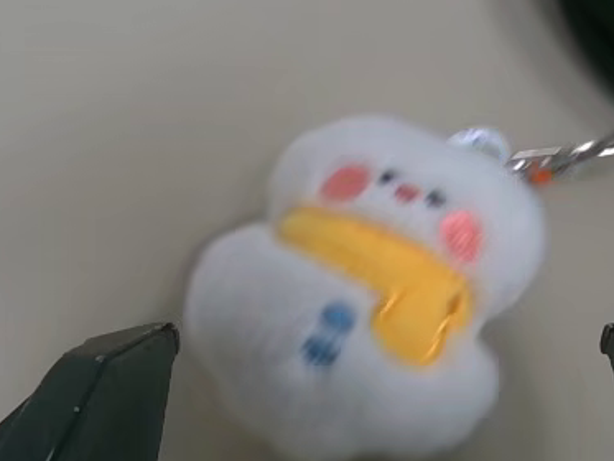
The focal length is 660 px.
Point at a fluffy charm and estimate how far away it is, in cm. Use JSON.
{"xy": [338, 311], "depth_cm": 10.8}
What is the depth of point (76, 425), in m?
0.07
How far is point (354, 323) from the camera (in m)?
0.11
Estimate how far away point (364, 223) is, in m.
0.12
